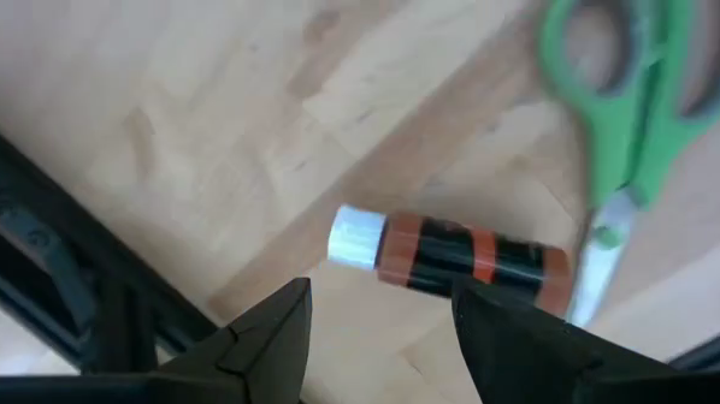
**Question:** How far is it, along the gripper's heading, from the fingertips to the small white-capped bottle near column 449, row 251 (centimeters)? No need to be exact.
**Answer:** 6 cm

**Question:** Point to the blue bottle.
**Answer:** not in view

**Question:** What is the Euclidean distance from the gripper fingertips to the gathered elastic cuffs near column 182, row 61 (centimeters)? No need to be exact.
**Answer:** gathered elastic cuffs not visible

